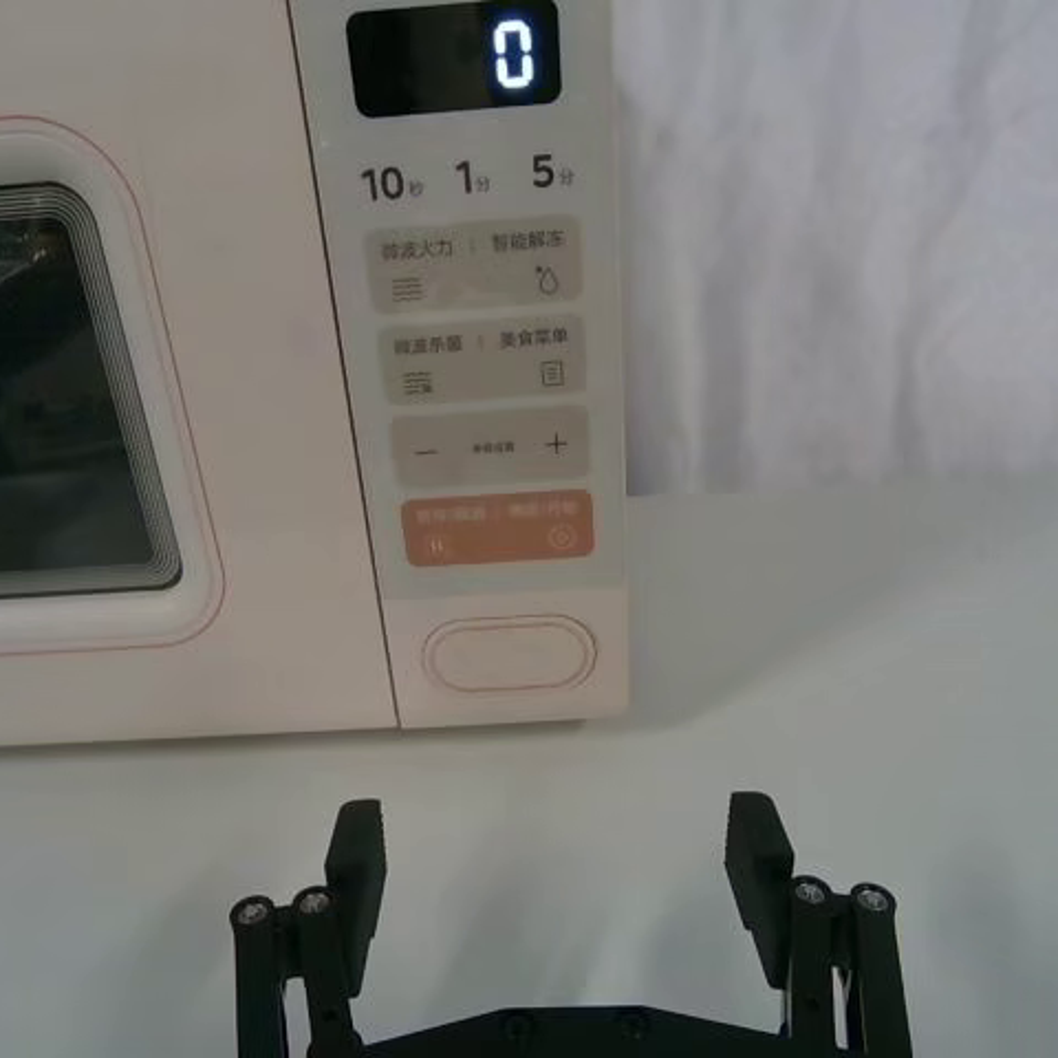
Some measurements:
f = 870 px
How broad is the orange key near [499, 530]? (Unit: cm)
2.3
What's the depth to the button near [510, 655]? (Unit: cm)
29.2
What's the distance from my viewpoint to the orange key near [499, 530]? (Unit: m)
0.272
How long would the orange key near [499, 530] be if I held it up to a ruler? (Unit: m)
0.059
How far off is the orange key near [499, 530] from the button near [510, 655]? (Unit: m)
0.047
